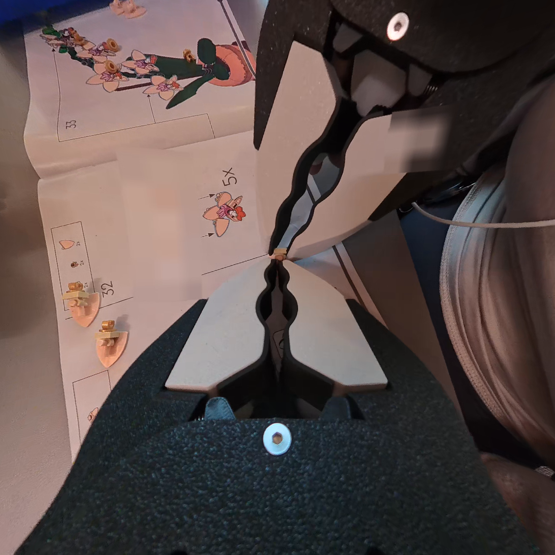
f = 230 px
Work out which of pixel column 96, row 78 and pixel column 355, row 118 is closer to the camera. Pixel column 355, row 118.
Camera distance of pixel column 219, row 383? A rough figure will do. 6 centimetres or so.
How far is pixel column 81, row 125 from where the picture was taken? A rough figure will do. Roughly 17 centimetres from the viewpoint.
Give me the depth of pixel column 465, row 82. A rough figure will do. It's roughly 8 centimetres from the lens.
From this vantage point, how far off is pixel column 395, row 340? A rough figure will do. About 8 centimetres from the camera.
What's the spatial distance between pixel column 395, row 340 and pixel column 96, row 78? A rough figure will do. Somewhere around 28 centimetres.
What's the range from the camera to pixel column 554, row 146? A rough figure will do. Maybe 12 centimetres.
